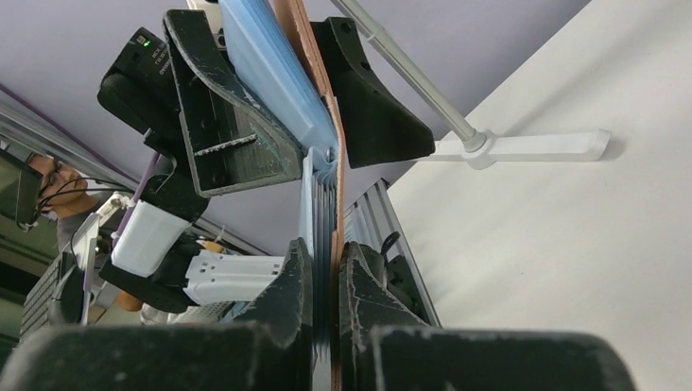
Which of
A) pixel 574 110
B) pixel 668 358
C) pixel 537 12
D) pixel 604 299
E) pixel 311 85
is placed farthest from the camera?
pixel 537 12

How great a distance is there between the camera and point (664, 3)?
1.744 feet

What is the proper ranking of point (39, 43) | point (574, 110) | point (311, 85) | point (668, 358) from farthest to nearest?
point (39, 43) > point (574, 110) > point (668, 358) > point (311, 85)

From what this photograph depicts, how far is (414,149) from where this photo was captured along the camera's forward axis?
22.3cm

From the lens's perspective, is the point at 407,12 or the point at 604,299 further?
the point at 407,12

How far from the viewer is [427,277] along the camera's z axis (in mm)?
589

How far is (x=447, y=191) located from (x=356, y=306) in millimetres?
589

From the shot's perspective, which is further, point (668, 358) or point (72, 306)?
point (72, 306)

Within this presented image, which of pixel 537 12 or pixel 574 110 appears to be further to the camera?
pixel 537 12

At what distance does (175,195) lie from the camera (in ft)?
1.183

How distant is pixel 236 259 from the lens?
536mm

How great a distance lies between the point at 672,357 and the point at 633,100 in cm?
29.7

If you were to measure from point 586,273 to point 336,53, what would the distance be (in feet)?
1.144

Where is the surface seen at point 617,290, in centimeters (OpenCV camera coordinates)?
(26.1, 9.1, 39.5)

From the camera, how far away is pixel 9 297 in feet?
13.886

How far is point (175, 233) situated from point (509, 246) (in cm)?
39.5

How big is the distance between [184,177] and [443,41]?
1.668ft

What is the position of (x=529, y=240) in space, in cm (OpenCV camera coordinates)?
(22.1, 5.4, 49.6)

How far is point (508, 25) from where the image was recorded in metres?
0.679

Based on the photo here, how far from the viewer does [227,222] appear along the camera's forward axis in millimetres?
826

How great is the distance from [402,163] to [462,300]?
1.109 feet

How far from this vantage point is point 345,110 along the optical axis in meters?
0.259

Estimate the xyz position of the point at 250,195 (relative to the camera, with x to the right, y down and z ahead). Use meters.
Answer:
(-0.189, 0.001, 0.801)
